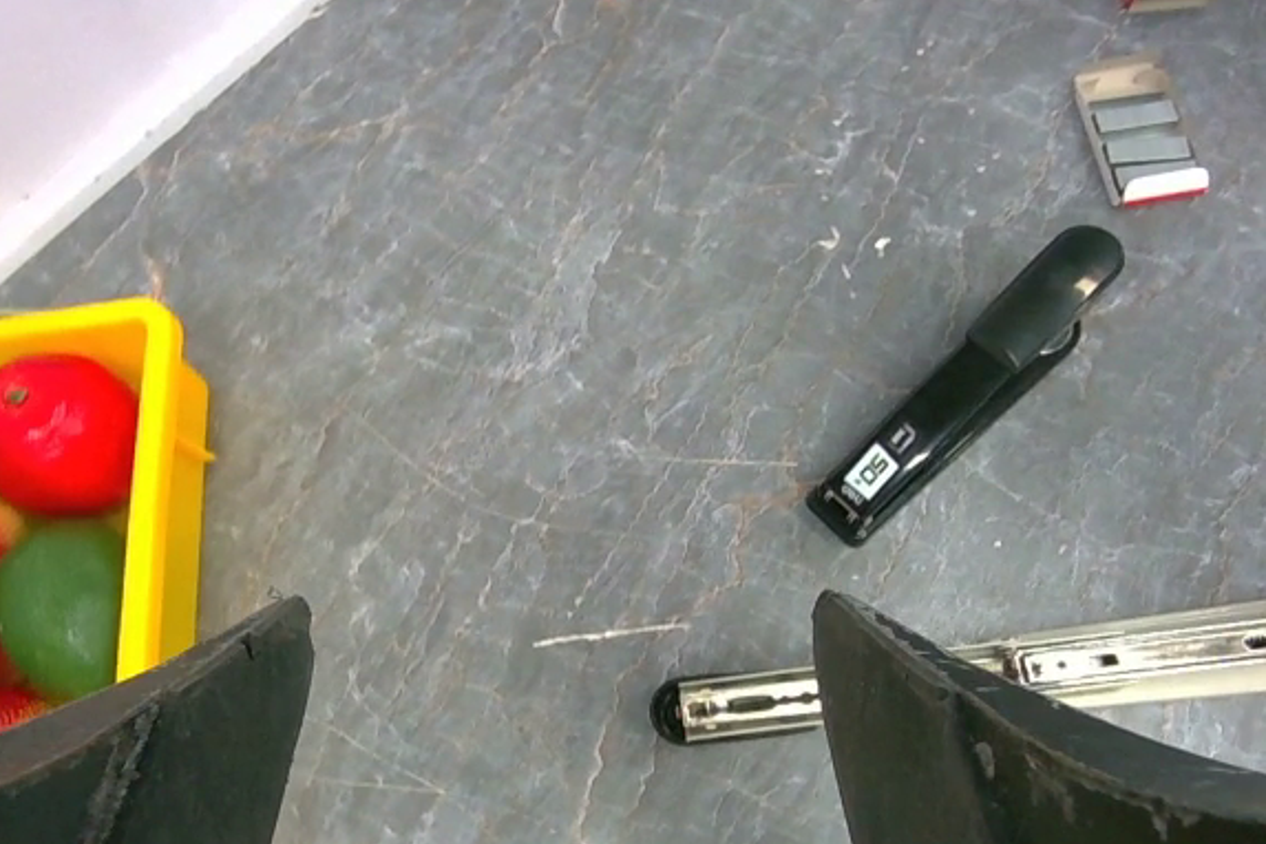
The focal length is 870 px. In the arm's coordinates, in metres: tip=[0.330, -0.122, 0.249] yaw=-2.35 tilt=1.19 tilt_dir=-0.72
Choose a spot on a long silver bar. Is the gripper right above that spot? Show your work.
Long silver bar: pixel (1200, 650)
Going straight down, the gripper lands at: (651, 720)
Offset right in the image ≈ 0.209 m
Offset up in the image ≈ 0.021 m
Image right, in the arm's axes = (cos(yaw), sin(yaw)) = (cos(-2.35), sin(-2.35)) = (-0.703, -0.711)
Image up, in the arm's axes = (-sin(yaw), cos(yaw)) = (0.711, -0.703)
Move = offset right · image right + offset up · image up = 0.209 · (-0.703, -0.711) + 0.021 · (0.711, -0.703) = (-0.132, -0.163) m
New position = tip + move = (0.330, -0.122) + (-0.132, -0.163) = (0.198, -0.285) m
Distance to move = √((-0.132)² + (-0.163)²) = 0.210 m
Lined up (within 0.02 m)? 0.210 ≥ 0.02, so no
